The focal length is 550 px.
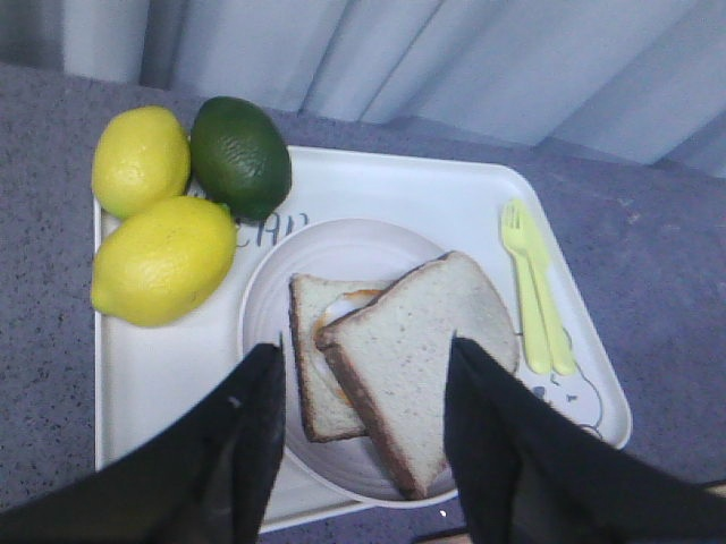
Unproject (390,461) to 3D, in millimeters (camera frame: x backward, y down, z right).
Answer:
(-313, 121, 15)

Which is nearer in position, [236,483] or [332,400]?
[236,483]

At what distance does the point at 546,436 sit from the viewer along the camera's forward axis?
3.06 inches

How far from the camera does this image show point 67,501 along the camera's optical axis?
0.206ft

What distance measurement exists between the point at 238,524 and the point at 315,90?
16.52 inches

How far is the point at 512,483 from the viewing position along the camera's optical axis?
0.262 ft

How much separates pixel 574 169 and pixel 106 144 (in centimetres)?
46.4

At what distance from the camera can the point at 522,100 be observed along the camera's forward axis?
54.9 cm

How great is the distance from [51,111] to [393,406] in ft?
0.965

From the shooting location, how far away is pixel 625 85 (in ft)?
1.798

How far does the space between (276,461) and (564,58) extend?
0.496 metres

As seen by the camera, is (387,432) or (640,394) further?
(640,394)

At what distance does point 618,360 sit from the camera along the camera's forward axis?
1.578ft

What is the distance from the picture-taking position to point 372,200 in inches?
17.87

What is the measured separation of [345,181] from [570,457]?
389mm

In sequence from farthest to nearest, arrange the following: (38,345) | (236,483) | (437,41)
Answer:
(437,41) → (38,345) → (236,483)

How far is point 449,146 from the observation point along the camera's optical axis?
1.753ft

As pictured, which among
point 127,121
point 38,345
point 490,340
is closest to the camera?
point 38,345

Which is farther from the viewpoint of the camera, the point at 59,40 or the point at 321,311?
the point at 59,40

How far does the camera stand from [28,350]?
29.9cm

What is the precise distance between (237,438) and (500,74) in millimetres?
503

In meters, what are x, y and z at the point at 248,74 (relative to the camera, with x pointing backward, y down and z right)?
(-0.427, -0.132, -0.088)

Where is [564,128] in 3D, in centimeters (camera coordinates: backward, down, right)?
(-59.1, -12.5, 21.2)
